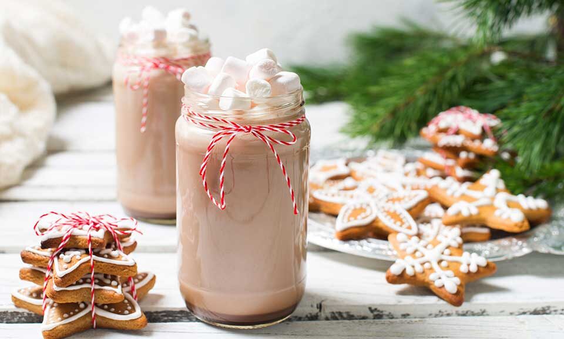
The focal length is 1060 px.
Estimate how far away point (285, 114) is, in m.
0.62
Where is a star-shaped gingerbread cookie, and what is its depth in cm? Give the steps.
Location: (436, 263)
Endpoints: (398, 255), (493, 273)
Apparent span = sqrt((493 - 398)^2 + (273 - 255)^2) = 97 px
Real span: about 6.3 cm
Depth = focal length * real span / apparent span = 1060 * 6.3 / 97 = 68.8 cm
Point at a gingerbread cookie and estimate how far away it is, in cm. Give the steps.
Location: (489, 205)
Endpoints: (429, 193), (549, 214)
Apparent span = sqrt((549 - 429)^2 + (214 - 193)^2) = 122 px
Real span: about 8.7 cm
Depth = focal length * real span / apparent span = 1060 * 8.7 / 122 = 75.6 cm
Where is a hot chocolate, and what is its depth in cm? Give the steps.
Location: (253, 214)
Endpoints: (241, 325), (242, 97)
Apparent span = sqrt((242 - 241)^2 + (325 - 97)^2) = 228 px
Real span: about 13.5 cm
Depth = focal length * real span / apparent span = 1060 * 13.5 / 228 = 62.8 cm
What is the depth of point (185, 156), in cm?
63.0
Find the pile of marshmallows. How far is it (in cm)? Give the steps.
Location: (241, 80)
Endpoints: (182, 81), (298, 76)
Apparent span = sqrt((298 - 182)^2 + (81 - 76)^2) = 116 px
Real span: about 6.8 cm
Depth = focal length * real span / apparent span = 1060 * 6.8 / 116 = 62.1 cm
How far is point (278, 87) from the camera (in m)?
0.61
